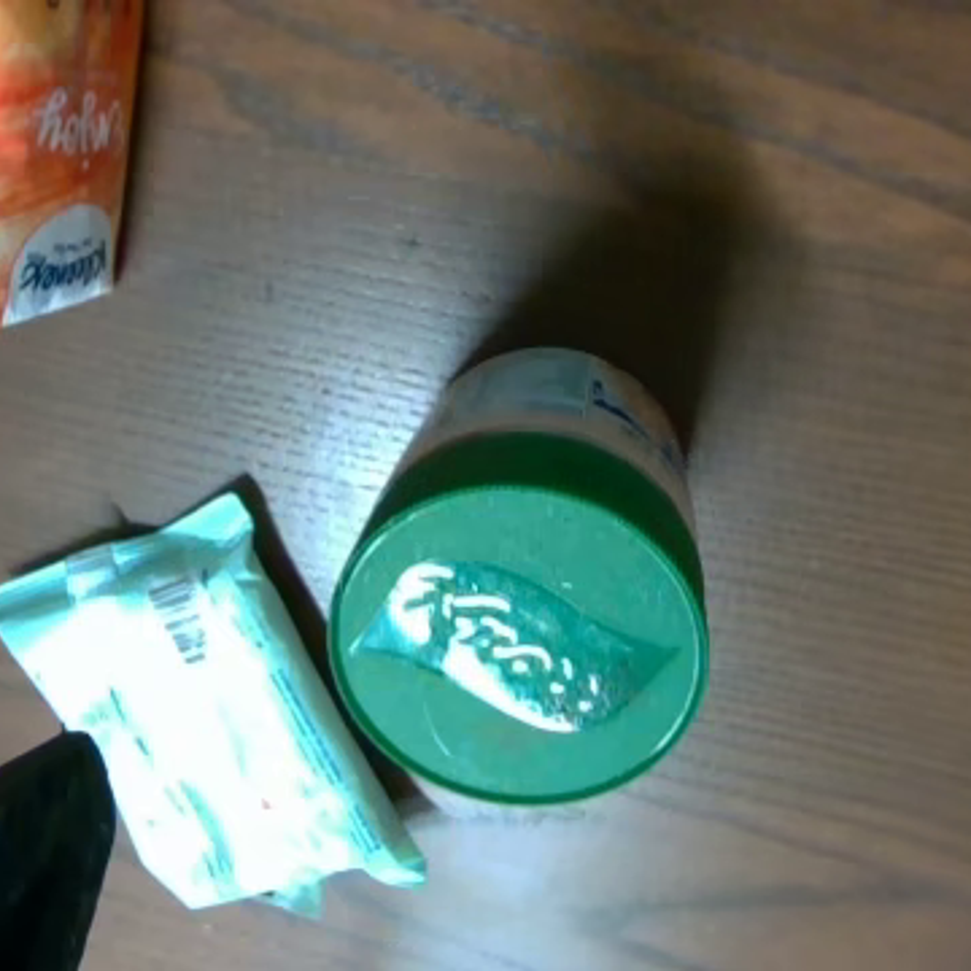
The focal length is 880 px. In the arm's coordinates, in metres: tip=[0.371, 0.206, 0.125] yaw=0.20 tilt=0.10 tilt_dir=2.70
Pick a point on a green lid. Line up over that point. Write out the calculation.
Green lid: pixel (521, 643)
Where the gripper would land: (562, 575)
Offset right in the picture ≈ -0.006 m
Offset up in the picture ≈ -0.013 m
Picture right, in the arm's axes = (cos(yaw), sin(yaw)) = (cos(0.20), sin(0.20)) = (0.980, 0.199)
Picture up, in the arm's axes = (-sin(yaw), cos(yaw)) = (-0.199, 0.980)
Move = offset right × picture right + offset up × picture up = -0.006 × (0.980, 0.199) + (-0.013) × (-0.199, 0.980) = (-0.003, -0.014) m
New position = tip + move = (0.371, 0.206) + (-0.003, -0.014) = (0.368, 0.192) m
Length of the move = √((-0.003)² + (-0.014)²) = 0.014 m
Lined up already (within 0.02 m)? 0.014 < 0.02, so yes
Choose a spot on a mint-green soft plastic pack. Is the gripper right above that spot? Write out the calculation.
Mint-green soft plastic pack: pixel (144, 629)
Where the gripper would land: (562, 575)
Offset right in the picture ≈ -0.116 m
Offset up in the picture ≈ -0.057 m
Picture right, in the arm's axes = (cos(yaw), sin(yaw)) = (cos(0.20), sin(0.20)) = (0.980, 0.199)
Picture up, in the arm's axes = (-sin(yaw), cos(yaw)) = (-0.199, 0.980)
Move = offset right × picture right + offset up × picture up = -0.116 × (0.980, 0.199) + (-0.057) × (-0.199, 0.980) = (-0.102, -0.079) m
New position = tip + move = (0.371, 0.206) + (-0.102, -0.079) = (0.269, 0.127) m
Length of the move = √((-0.102)² + (-0.079)²) = 0.129 m
Lined up (within 0.02 m)? 0.129 ≥ 0.02, so no
